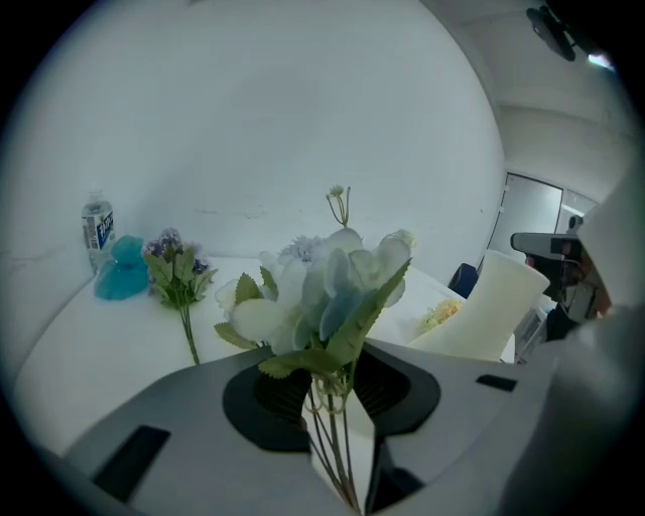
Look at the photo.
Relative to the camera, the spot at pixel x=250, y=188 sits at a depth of 14.0 in.
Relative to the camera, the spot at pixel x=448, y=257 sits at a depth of 41.9 in.
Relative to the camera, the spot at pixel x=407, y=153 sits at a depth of 19.5 in.
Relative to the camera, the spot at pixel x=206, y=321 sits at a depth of 7.6 in.
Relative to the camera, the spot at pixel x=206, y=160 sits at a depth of 10.9 in.
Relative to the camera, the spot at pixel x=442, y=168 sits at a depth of 24.3 in.
